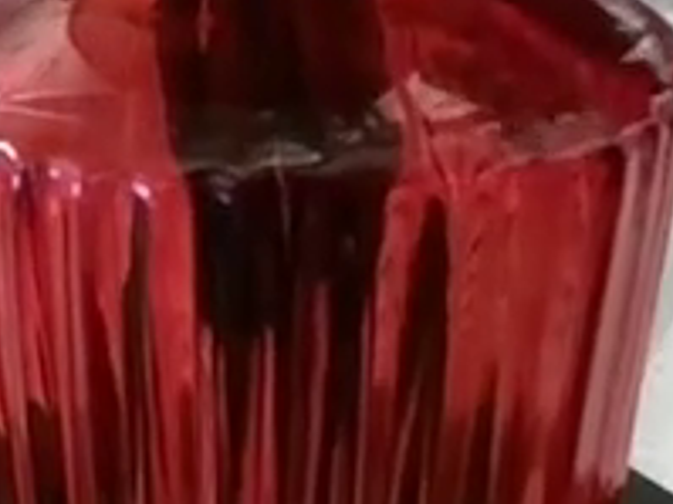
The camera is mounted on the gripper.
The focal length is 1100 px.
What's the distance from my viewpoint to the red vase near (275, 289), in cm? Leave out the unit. 6.3
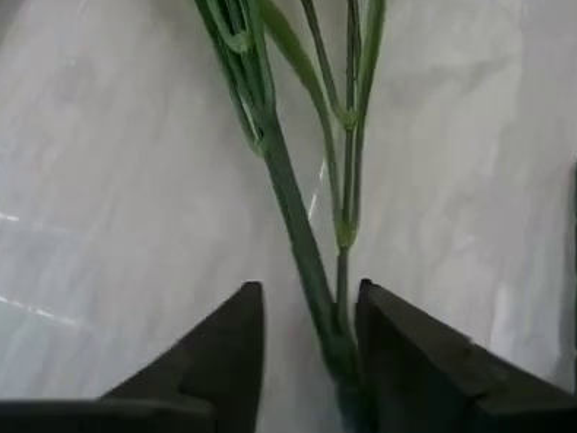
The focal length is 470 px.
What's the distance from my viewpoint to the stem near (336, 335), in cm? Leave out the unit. 11.5
